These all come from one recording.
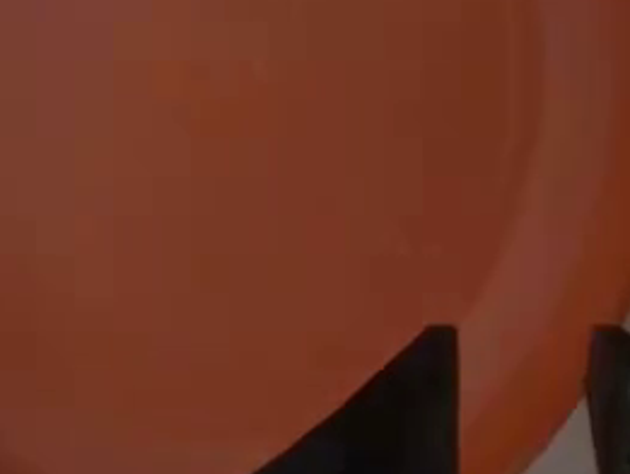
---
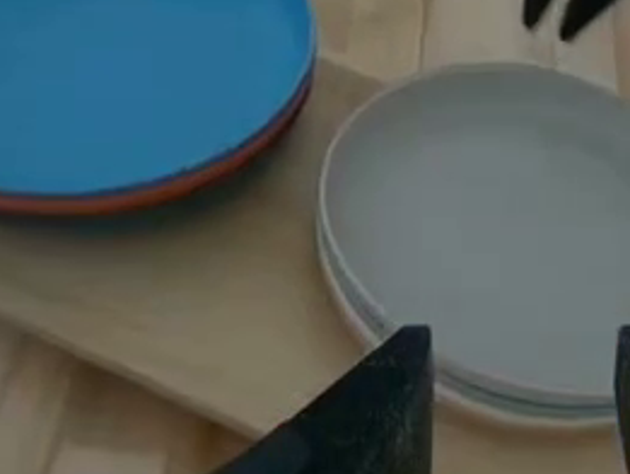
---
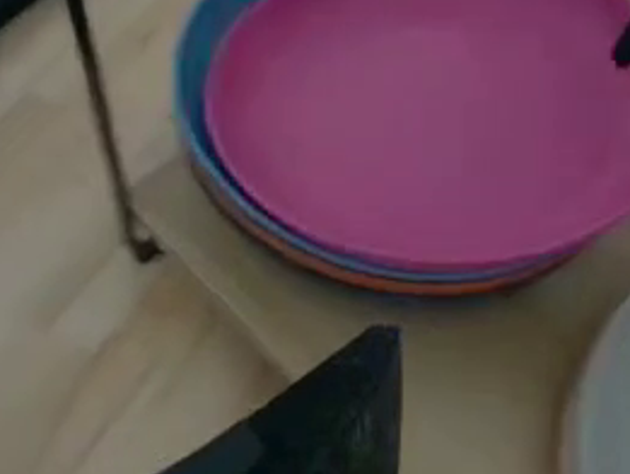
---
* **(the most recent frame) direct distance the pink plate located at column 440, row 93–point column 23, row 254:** 20.0 centimeters
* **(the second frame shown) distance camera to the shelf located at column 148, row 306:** 32.0 centimeters
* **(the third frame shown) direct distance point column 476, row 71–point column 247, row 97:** 10.4 centimeters
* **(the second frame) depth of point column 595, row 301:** 33.2 centimeters
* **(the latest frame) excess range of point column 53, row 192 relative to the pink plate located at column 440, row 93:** 5.4 centimeters
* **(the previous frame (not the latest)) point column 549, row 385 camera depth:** 28.8 centimeters
